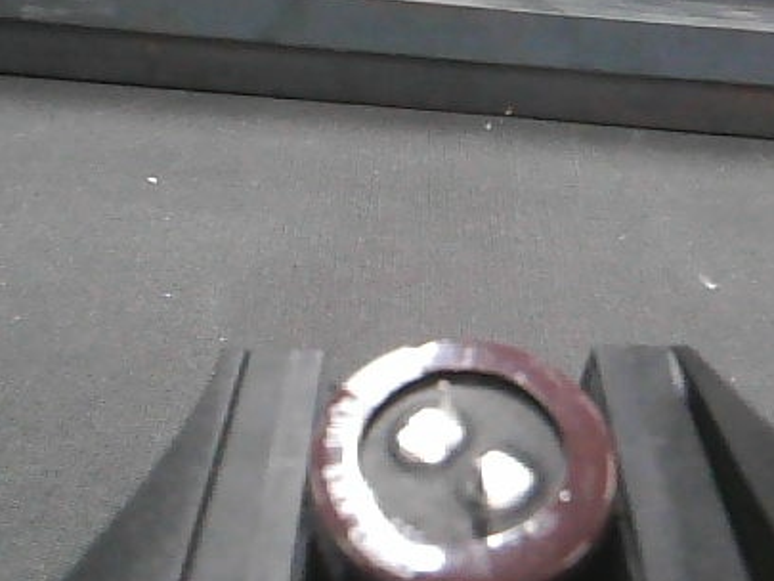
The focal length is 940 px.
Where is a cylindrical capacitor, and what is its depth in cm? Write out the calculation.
Position in the image: (463, 473)
Edges: (312, 494), (612, 494)
Size in pixels = 612 - 312 = 300 px
Real size ≈ 2.7 cm
Distance = focal length × real size / size in pixels = 940 × 2.7 / 300 = 8.5 cm
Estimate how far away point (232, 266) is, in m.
0.50
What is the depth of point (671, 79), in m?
0.68
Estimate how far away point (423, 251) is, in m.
0.53
